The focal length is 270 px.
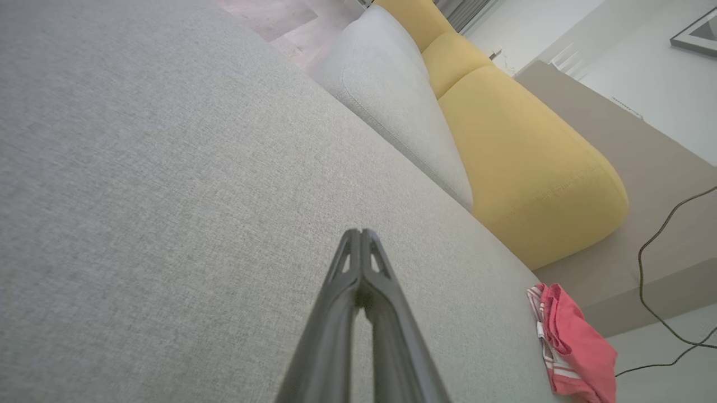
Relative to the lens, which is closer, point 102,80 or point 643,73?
point 102,80

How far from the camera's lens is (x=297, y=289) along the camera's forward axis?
0.193 metres

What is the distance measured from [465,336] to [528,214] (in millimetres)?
622

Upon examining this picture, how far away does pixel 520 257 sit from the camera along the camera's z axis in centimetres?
88.0

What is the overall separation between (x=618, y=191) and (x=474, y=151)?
47.8 centimetres

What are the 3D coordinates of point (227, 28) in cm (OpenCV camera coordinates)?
(-16.6, -23.4, 33.5)

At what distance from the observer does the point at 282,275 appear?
7.50 inches

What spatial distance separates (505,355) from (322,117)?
0.381 metres

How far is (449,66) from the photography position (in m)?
1.837

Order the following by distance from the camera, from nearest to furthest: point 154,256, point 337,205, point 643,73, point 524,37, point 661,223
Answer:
point 154,256 → point 337,205 → point 661,223 → point 643,73 → point 524,37

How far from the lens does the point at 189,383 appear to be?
13.2 cm

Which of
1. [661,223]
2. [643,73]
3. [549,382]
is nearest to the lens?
[549,382]

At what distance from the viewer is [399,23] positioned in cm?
235.0

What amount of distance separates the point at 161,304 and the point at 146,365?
1.13 inches

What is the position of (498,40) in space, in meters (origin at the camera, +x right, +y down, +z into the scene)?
(1.166, -1.454, 2.231)

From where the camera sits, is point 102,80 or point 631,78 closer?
point 102,80

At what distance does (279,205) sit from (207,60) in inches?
6.89

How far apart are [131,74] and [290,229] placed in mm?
166

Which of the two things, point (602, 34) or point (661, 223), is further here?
point (602, 34)

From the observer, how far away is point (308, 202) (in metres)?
0.242

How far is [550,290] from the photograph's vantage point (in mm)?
483

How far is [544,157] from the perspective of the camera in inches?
31.28

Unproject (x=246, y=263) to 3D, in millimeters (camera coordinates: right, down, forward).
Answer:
(-74, 33, 177)
